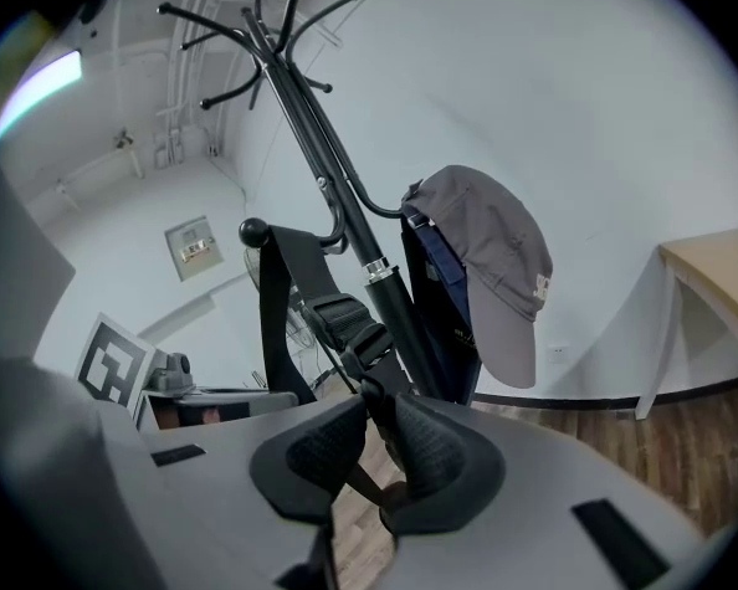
[request] Estimate how far from the lens the grey cap seen at <487, 266> is. A rough figure will do. Reply in plain English.
[reply] The camera's distance to the grey cap seen at <487, 266> comes out to 176mm.
[request] Tell me the distance from the viewpoint to point <435, 165>. A rough figure will do. Reply in plain English.
[reply] The z-distance from the camera to point <435, 165> is 596mm.
[request] Would point <415, 216> be more than 100mm from the camera in this shot?
[reply] Yes.
[request] Along the viewing direction, how far away is point <287, 199>? A rough figure will do. Reply in plain English.
[reply] Point <287, 199> appears at a camera distance of 1330mm.
[request] checking depth order, point <385, 246> or point <241, 178> nearer the camera? Reply in plain English.
[reply] Point <385, 246> and point <241, 178> differ in depth, and the closer of them is point <385, 246>.
[request] Estimate the true distance between point <435, 165> and the grey cap seen at <487, 266>. A rough figure will do. Reply in plain English.
[reply] The real-world distance between point <435, 165> and the grey cap seen at <487, 266> is approximately 626mm.
[request] How far into the scene is point <528, 299>, counting from the camera? A rough figure will do. Reply in plain English.
[reply] In camera coordinates, point <528, 299> has a depth of 164mm.
